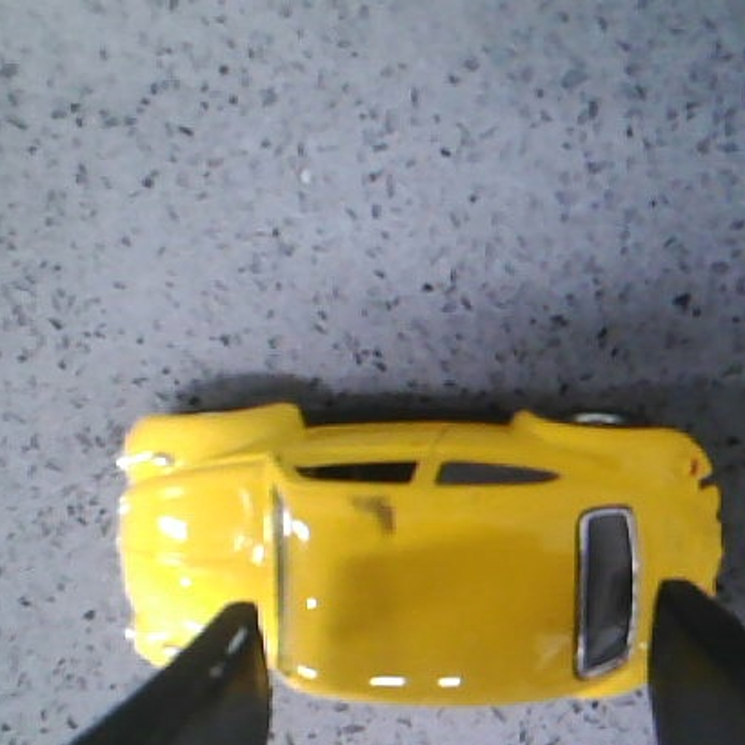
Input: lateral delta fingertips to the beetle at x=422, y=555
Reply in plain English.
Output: It's 0.7 centimetres left.
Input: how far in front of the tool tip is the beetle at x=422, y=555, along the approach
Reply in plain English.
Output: About 1.9 centimetres along the axis.
